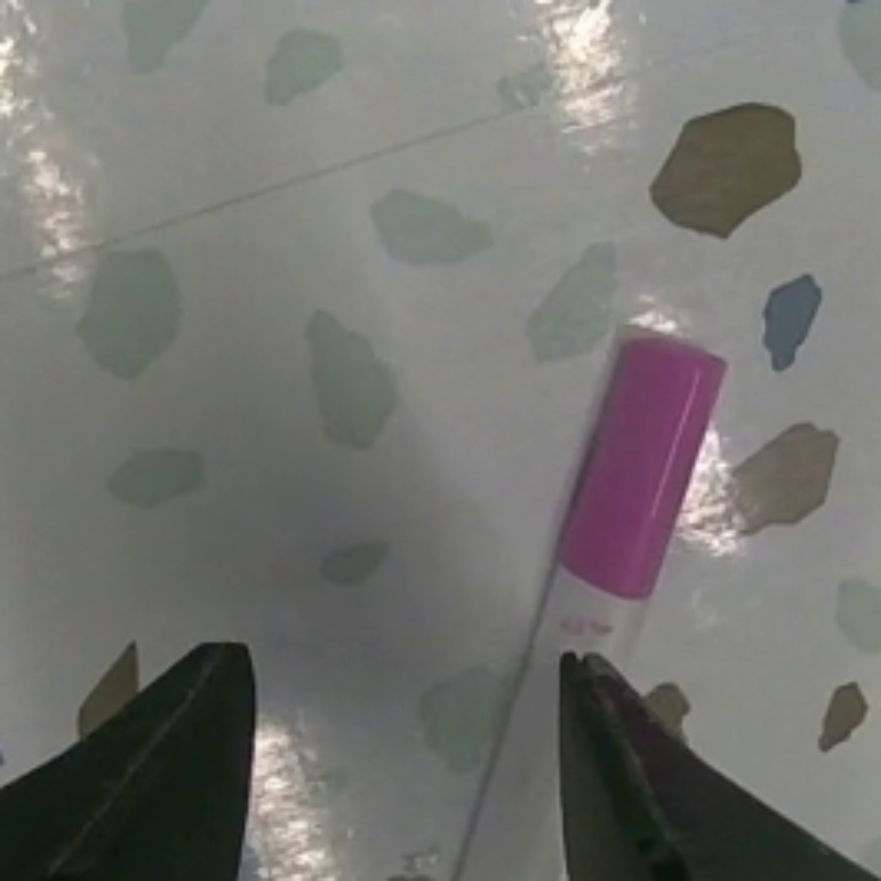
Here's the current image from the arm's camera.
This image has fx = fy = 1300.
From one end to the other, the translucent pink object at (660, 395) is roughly 32mm.
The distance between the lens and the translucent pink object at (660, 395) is 157mm.
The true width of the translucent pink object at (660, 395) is 12mm.
